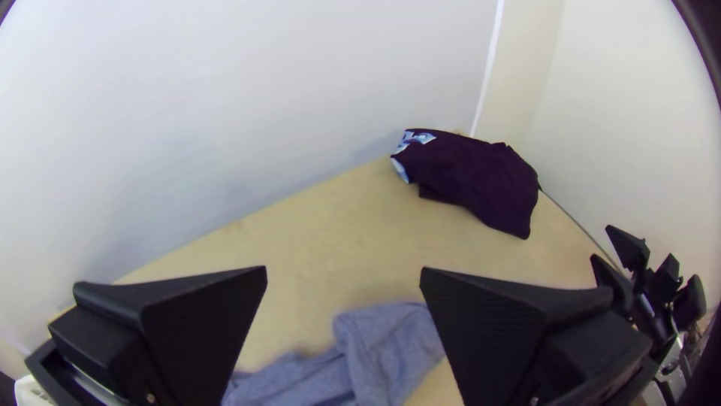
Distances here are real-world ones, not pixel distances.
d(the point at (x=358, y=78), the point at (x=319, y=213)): 11.7 inches.
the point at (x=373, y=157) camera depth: 27.2 inches.
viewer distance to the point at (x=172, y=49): 10.6 inches.
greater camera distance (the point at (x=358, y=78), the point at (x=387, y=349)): The point at (x=358, y=78).
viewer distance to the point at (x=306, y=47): 15.6 inches.
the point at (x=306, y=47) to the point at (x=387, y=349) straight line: 18.6 inches.
